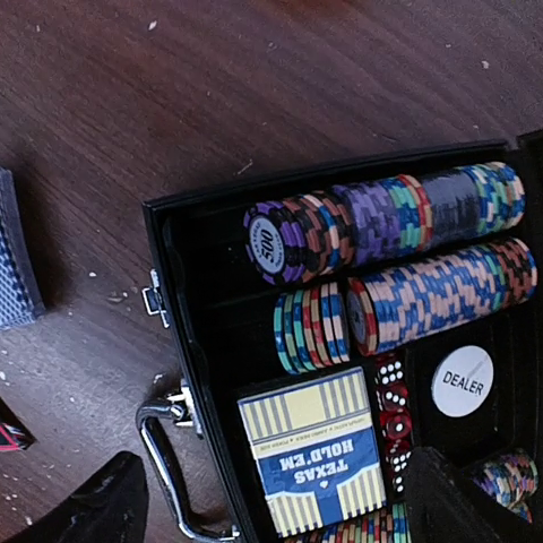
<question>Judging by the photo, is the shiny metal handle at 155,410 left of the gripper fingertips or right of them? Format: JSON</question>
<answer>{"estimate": "left"}</answer>
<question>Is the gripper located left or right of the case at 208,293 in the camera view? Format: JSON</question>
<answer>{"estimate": "right"}</answer>
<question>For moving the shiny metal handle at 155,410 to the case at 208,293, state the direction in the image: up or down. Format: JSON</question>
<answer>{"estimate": "up"}</answer>
